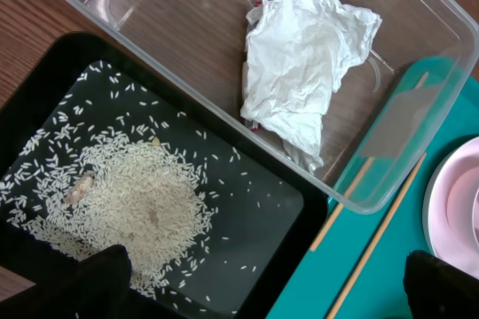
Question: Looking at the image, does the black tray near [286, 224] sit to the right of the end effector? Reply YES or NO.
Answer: YES.

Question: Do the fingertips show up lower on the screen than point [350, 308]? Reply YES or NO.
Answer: NO.

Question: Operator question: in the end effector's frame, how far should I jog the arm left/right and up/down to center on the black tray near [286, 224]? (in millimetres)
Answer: right 17, down 118

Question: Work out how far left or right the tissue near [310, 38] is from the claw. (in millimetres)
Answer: right 35

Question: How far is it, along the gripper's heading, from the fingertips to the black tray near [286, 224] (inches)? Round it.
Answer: 7

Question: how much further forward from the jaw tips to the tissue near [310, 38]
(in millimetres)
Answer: 207

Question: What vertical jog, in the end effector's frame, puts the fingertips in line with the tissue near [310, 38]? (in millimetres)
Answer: up 57

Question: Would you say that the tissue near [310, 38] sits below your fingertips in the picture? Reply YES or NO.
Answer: NO.

